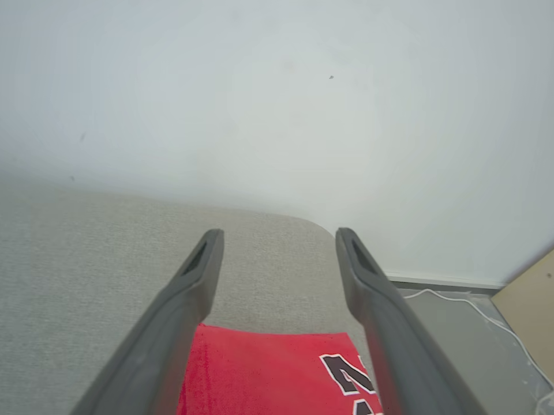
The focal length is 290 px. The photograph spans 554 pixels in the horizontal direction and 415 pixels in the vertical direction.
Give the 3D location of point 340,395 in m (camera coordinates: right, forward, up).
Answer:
(0.057, 0.249, -0.169)

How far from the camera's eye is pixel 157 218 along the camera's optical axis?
380 millimetres

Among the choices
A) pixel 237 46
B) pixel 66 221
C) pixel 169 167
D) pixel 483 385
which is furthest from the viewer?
pixel 483 385

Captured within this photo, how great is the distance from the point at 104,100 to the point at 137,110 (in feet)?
0.154

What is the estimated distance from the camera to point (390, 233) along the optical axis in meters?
0.686

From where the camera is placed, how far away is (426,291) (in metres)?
0.915

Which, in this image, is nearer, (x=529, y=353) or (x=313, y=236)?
(x=313, y=236)

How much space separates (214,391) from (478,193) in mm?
693

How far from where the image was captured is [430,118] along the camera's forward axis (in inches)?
19.62

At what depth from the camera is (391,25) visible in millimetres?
398

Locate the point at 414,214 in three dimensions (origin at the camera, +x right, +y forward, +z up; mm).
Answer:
(326, 655, -17)

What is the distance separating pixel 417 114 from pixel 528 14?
0.219m

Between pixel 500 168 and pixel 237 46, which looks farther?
pixel 500 168

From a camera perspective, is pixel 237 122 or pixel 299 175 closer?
pixel 237 122

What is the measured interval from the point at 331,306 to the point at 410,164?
353 millimetres

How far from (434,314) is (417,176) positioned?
0.550 m

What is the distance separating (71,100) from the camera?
16.48 inches

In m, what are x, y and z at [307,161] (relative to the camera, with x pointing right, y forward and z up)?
(0.057, 0.527, 0.086)

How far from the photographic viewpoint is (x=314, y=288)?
373 millimetres

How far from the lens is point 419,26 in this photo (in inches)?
15.85

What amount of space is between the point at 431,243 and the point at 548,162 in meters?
0.316

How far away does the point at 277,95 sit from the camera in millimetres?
443

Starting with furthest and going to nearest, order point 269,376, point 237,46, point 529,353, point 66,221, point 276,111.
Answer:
1. point 529,353
2. point 276,111
3. point 237,46
4. point 66,221
5. point 269,376
